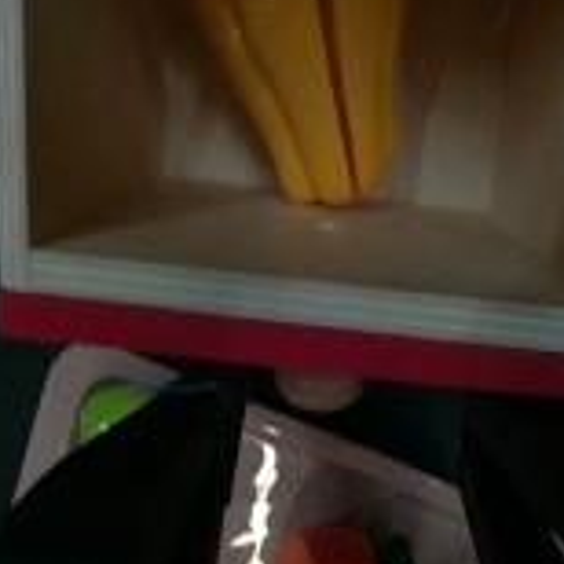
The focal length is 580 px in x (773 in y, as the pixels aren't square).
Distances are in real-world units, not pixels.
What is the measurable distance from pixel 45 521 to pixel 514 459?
73 mm

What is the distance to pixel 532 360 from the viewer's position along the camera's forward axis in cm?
9.4

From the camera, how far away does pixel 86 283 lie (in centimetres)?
9.3

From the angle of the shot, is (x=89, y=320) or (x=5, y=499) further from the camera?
(x=5, y=499)

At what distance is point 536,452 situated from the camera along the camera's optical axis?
0.288ft

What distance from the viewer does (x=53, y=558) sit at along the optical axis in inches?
2.82

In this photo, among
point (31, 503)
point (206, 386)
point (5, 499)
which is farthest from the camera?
point (5, 499)

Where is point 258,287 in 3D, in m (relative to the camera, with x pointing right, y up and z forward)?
(-0.004, -0.001, 0.092)

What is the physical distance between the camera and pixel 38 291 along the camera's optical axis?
9.4cm

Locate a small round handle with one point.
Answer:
[313,397]

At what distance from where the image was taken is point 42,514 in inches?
3.03

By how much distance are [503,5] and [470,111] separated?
24mm

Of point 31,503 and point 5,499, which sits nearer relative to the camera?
point 31,503

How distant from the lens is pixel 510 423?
9.6cm

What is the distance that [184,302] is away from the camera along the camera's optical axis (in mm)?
93

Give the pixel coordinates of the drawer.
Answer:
[346, 45]

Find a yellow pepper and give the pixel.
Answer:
(305,45)

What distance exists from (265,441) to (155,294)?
0.425ft

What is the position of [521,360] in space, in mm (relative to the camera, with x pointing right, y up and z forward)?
(40, -10, 94)
